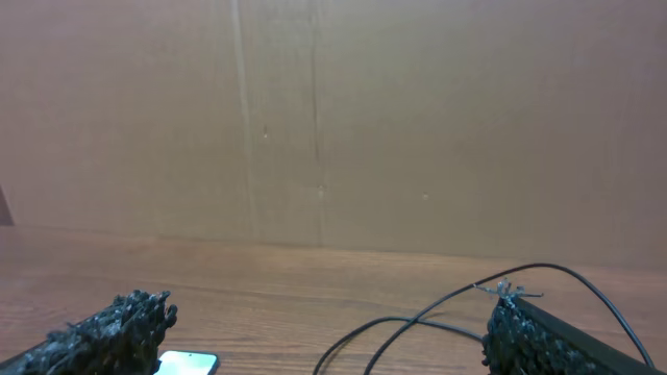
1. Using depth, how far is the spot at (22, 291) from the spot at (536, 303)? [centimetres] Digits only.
83.2
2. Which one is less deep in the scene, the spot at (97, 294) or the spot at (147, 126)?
spot at (97, 294)
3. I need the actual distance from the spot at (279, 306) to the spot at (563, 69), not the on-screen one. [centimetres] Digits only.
55.0
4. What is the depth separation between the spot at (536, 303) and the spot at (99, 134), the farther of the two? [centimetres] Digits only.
24.4
